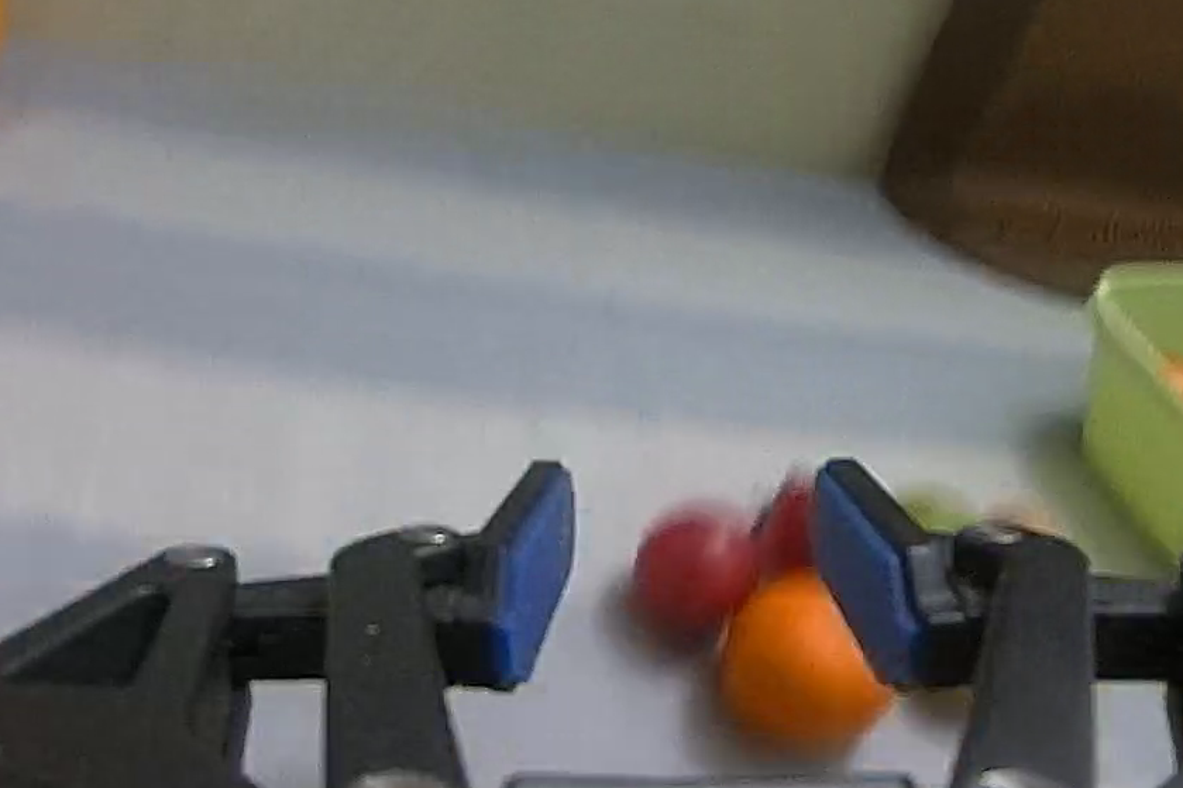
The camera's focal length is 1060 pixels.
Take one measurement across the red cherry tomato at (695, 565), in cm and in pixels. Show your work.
Real size ≈ 3.3 cm
Endpoints: (647, 622), (742, 512)
Size in the image = √((742 − 647)² + (622 − 512)²) = 145 px
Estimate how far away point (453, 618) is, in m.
0.097
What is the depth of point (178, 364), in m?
0.244
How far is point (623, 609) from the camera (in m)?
0.227
